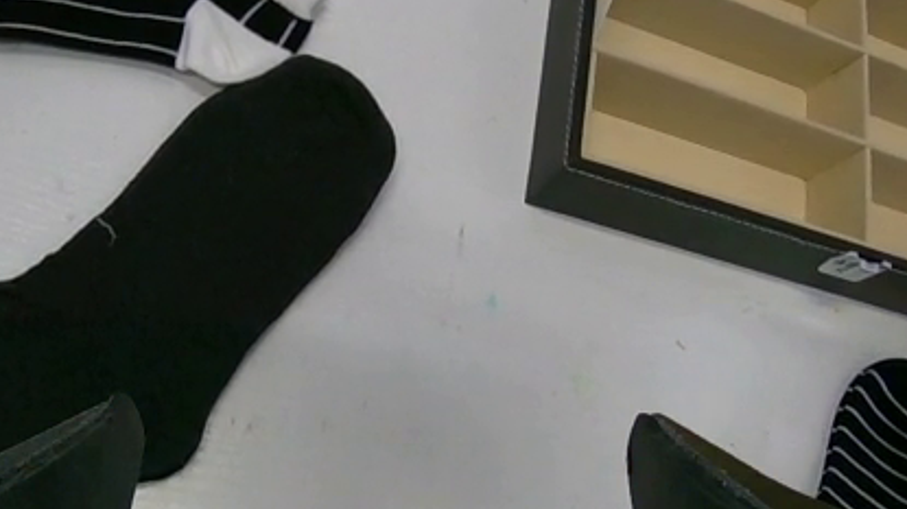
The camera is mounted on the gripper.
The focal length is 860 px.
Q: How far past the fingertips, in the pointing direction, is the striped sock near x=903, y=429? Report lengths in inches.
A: 6.7 inches.
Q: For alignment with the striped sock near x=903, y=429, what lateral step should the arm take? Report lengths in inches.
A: Right 10.4 inches.
